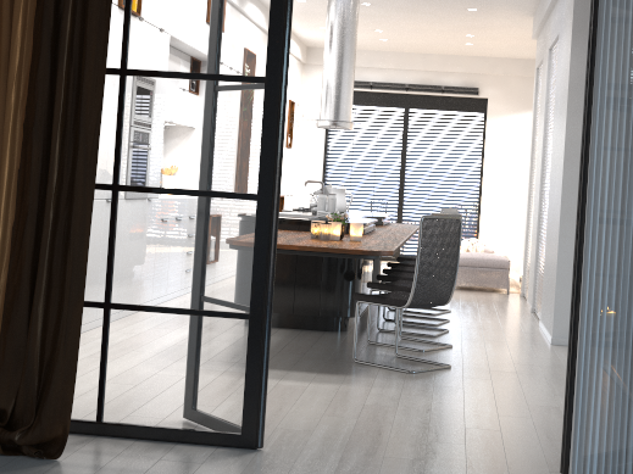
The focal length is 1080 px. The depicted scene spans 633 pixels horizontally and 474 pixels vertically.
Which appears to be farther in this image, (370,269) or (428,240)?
(370,269)

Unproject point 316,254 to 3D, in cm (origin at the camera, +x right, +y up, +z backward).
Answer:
(0, -10, -660)

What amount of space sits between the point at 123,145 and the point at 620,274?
7.22ft

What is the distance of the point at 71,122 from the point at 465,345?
4.62m

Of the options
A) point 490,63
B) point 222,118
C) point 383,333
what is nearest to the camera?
point 222,118

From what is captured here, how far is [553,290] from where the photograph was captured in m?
8.88

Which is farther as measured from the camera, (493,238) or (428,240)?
(493,238)

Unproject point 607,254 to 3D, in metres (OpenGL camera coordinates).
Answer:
(1.17, -0.07, -4.29)

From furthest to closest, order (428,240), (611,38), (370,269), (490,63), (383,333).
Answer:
1. (490,63)
2. (370,269)
3. (383,333)
4. (428,240)
5. (611,38)

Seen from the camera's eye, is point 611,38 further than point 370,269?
No

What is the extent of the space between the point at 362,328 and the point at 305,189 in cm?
853

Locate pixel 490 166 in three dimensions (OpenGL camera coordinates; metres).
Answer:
(2.76, 1.12, -16.97)

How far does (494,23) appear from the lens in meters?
13.5

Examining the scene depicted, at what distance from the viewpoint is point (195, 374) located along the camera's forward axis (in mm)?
4809

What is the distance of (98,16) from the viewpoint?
443 centimetres

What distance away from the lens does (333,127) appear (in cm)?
1132

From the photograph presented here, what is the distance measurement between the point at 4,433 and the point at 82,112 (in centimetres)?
134

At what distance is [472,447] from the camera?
5.05m

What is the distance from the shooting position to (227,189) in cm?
476

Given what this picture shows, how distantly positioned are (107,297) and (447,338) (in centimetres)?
438

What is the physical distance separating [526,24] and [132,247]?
968 centimetres

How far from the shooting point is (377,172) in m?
17.4

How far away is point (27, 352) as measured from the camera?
449cm
